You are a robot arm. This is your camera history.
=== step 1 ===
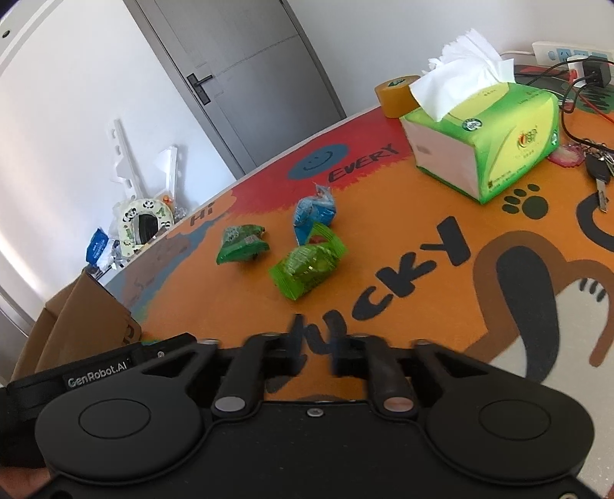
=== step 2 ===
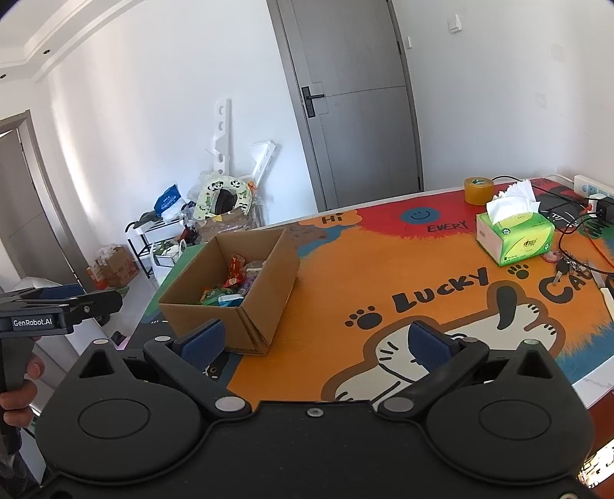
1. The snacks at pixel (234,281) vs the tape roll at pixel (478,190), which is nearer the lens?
The closer one is the snacks.
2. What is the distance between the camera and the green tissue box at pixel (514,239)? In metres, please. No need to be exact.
Approximately 0.4 m.
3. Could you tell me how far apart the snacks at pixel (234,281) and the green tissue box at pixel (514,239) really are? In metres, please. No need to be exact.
About 0.5 m.
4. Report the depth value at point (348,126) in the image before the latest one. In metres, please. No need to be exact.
Its depth is about 0.5 m.
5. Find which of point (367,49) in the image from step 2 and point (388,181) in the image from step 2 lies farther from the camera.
Point (388,181) in the image from step 2 is further.
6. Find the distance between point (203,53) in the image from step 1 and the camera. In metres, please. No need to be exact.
Looks like 1.3 m.
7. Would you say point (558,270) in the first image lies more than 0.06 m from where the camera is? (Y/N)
Y
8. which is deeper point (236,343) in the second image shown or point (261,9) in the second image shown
I'd go with point (261,9) in the second image shown.
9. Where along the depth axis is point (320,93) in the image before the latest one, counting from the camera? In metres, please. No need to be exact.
Somewhere near 1.7 m.
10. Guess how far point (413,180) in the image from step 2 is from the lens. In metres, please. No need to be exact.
I'd estimate 2.1 m.
